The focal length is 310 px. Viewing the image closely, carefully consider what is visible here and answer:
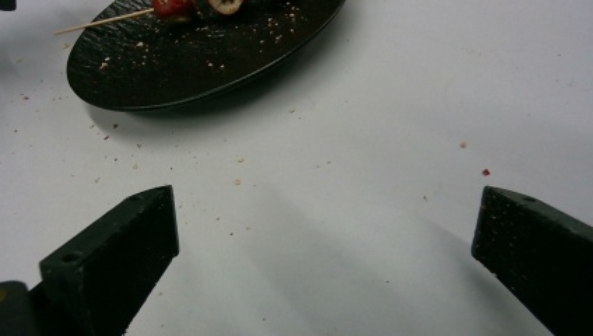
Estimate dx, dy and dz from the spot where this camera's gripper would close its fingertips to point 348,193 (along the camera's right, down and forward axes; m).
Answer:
(0.014, 0.005, 0.017)

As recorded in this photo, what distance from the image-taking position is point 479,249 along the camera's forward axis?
0.276 ft

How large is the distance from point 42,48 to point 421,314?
1.258ft

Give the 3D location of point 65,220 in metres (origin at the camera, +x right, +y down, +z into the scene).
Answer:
(-0.121, 0.028, 0.158)

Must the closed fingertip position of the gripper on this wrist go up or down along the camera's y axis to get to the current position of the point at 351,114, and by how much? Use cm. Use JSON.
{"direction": "up", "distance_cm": 3.4}

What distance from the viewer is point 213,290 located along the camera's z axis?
0.390ft

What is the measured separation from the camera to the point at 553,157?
4.62 inches

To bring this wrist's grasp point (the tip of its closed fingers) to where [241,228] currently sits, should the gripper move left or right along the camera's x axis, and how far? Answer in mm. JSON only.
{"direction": "left", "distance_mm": 32}

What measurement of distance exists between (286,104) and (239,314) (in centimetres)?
10.8

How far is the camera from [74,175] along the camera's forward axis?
0.177m

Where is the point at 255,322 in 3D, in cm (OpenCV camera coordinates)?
(-1.5, 5.6, 10.8)

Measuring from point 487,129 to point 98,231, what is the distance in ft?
0.476

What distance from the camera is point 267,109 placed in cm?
17.1

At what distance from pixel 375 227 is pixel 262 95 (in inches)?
4.04

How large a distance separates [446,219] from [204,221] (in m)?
0.101

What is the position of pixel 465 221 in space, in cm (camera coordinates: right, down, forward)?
(6.2, 2.0, 11.1)

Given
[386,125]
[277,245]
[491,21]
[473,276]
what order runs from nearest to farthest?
[473,276] < [277,245] < [386,125] < [491,21]

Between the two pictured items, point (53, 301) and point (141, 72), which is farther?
point (141, 72)

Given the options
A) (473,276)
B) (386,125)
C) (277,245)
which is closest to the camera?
(473,276)

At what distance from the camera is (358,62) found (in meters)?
0.176

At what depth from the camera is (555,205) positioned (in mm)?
107

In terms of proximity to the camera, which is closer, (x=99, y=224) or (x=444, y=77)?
(x=99, y=224)

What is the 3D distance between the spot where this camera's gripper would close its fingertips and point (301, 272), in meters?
0.034

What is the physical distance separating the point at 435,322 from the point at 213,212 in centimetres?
9.8

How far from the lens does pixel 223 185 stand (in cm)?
14.8

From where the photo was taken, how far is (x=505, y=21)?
6.56 inches

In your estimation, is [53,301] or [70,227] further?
[70,227]
